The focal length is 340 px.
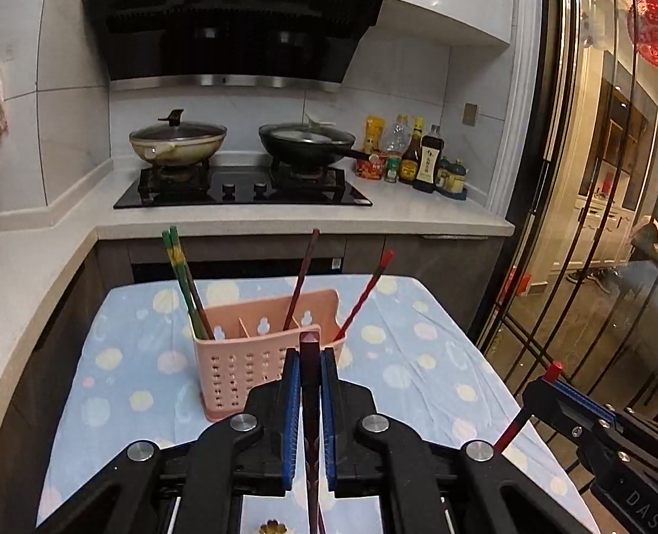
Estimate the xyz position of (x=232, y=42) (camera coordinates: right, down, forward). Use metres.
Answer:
(-0.319, -0.773, 0.934)

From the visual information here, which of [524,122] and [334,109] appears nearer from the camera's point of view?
[524,122]

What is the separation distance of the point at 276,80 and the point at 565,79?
1046 mm

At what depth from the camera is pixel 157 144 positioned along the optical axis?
2.668 feet

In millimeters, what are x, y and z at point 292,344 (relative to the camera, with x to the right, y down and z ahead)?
(-40, 86, 364)

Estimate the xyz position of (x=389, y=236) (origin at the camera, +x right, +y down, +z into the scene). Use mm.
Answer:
(179, -90, 972)

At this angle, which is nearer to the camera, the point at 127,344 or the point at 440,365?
the point at 127,344

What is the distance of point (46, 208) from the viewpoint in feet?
2.05

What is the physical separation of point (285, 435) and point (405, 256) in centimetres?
98.4

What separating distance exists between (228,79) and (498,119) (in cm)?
102.8

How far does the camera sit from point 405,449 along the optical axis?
0.225 ft

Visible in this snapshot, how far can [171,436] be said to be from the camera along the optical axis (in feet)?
1.15

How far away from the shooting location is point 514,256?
1.16 m

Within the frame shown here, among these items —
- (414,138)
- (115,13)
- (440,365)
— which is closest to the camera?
(440,365)

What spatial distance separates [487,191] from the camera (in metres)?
1.20

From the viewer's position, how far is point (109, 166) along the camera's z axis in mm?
1063

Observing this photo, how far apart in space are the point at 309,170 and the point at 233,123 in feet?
1.35

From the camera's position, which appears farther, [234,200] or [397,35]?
[397,35]

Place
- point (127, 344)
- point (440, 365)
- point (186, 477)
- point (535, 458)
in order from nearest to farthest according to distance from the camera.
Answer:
point (186, 477)
point (535, 458)
point (127, 344)
point (440, 365)

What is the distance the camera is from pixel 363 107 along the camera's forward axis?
52.19 inches

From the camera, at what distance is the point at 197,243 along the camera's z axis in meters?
0.81

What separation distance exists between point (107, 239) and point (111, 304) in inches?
10.85

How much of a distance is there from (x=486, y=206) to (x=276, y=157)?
32.24 inches
